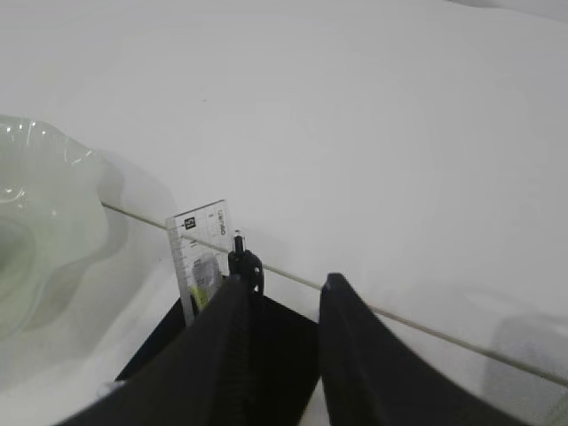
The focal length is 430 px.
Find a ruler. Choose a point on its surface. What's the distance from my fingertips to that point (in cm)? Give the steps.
Where the fingertips would meet: at (281, 287), depth ~ 12.1 cm
Ruler: at (200, 232), depth ~ 19.3 cm
Forward = object depth - fingertip depth = 19.3 - 12.1 = 7.2 cm
Right of the fingertips ~ -3.7 cm
Down from the fingertips ~ -0.9 cm
Distance = sqrt(forward**2 + right**2 + down**2) = sqrt(7.2**2 + (-3.7)**2 + (-0.9)**2) = 8.1 cm
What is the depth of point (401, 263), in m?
0.350
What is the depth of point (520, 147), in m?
0.456
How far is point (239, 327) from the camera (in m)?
0.101
